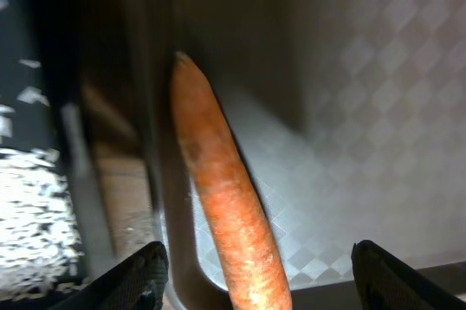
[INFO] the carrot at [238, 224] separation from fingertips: 2 cm.
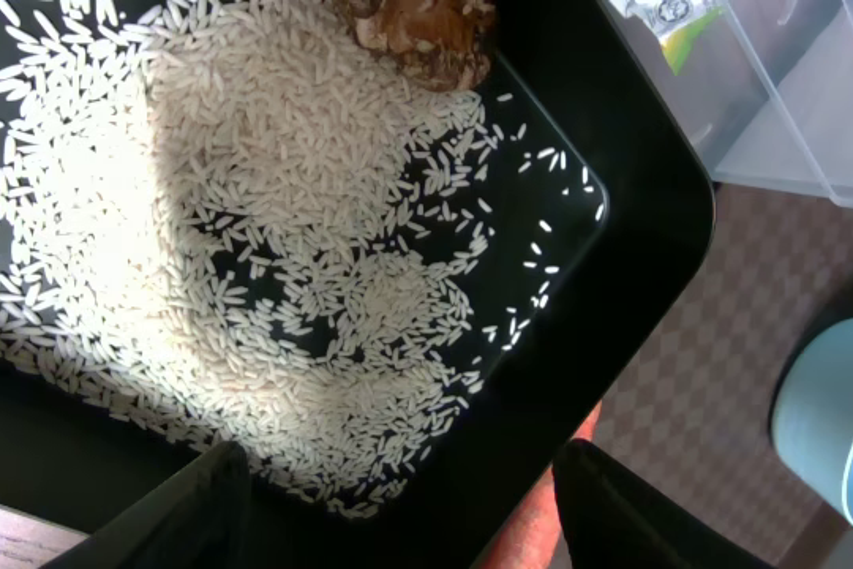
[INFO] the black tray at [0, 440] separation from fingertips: 10 cm.
